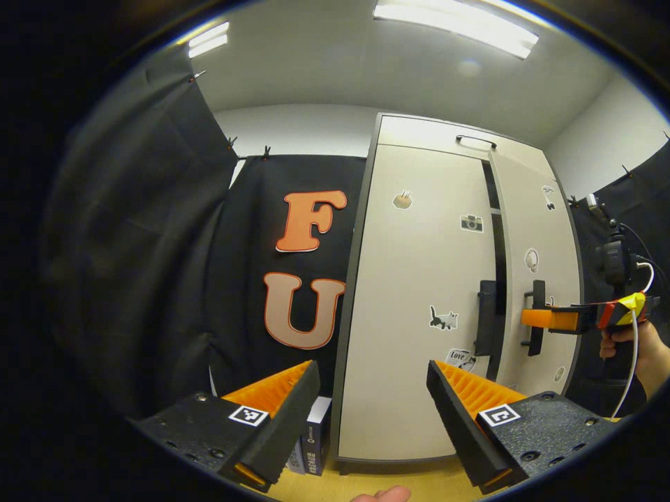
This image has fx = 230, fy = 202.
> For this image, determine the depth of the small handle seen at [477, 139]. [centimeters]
The small handle seen at [477, 139] has a depth from the camera of 44.4 centimeters.
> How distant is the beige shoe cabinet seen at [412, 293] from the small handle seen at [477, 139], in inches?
Between the small handle seen at [477, 139] and the beige shoe cabinet seen at [412, 293], the distance is 19.9 inches.
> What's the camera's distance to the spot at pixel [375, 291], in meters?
The distance from the camera to the spot at pixel [375, 291] is 0.359 meters.
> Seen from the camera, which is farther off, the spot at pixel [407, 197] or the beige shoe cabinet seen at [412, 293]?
Of the spot at pixel [407, 197] and the beige shoe cabinet seen at [412, 293], the one farther from the camera is the spot at pixel [407, 197].
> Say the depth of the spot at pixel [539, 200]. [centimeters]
Looking through the camera, the spot at pixel [539, 200] is about 34.3 centimeters away.
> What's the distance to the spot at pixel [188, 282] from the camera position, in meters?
The distance from the camera to the spot at pixel [188, 282] is 0.689 meters.
